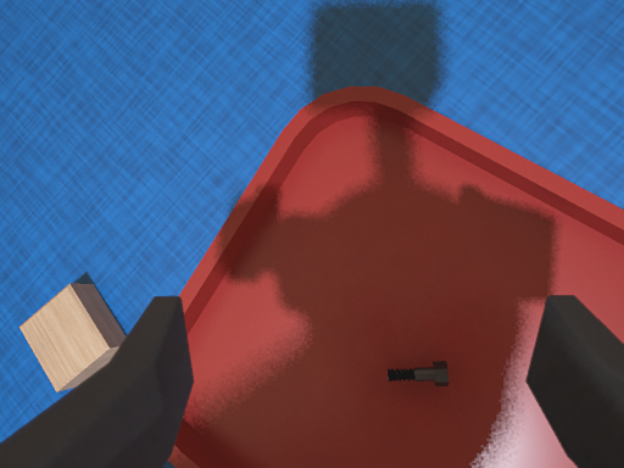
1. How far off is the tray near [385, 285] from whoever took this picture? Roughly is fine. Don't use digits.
twenty-three centimetres
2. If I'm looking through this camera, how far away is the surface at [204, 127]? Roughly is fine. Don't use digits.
twenty-six centimetres
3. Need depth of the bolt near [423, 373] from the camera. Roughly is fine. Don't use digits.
twenty-one centimetres
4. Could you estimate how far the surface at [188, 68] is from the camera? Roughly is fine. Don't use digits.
twenty-six centimetres
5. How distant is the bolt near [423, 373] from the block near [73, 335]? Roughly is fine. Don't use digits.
seventeen centimetres
